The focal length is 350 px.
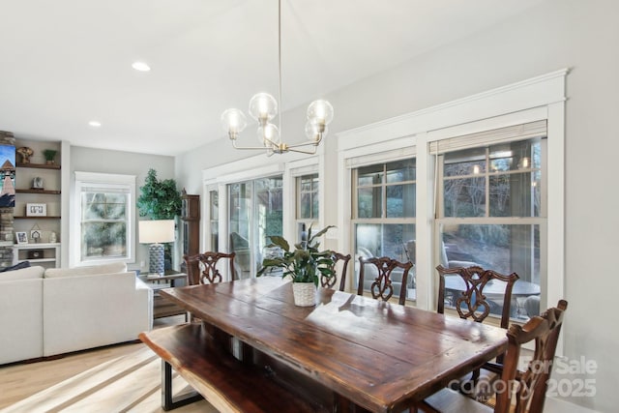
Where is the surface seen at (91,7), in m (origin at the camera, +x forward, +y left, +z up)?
(2.40, 1.48, 1.35)

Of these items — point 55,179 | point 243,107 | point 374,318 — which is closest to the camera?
point 374,318

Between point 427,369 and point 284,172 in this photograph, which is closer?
point 427,369

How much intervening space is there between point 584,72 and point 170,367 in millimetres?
3321

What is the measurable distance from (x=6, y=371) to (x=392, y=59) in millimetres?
4392

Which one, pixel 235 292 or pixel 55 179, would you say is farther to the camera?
pixel 55 179

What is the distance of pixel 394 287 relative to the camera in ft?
11.4

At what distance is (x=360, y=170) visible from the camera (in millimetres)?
3717

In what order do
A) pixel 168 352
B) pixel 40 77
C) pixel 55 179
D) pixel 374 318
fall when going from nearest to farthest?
pixel 374 318, pixel 168 352, pixel 40 77, pixel 55 179

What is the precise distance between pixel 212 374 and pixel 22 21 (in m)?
2.83

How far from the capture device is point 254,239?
554 centimetres

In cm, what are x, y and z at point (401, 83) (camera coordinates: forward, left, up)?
(324, -84, 112)

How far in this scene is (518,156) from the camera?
2559 mm

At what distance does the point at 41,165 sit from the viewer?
6.29 metres

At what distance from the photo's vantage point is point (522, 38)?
2.47 meters

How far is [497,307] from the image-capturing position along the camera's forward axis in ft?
8.96

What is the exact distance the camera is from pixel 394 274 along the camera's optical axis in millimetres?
3541

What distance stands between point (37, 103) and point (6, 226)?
2777 mm

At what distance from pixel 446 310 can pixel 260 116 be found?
2.21m

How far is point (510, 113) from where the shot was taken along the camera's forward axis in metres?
2.50

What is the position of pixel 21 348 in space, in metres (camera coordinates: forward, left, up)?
(3.27, 2.66, -1.31)

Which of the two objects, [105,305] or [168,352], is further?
[105,305]

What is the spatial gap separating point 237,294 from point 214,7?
2.01 meters
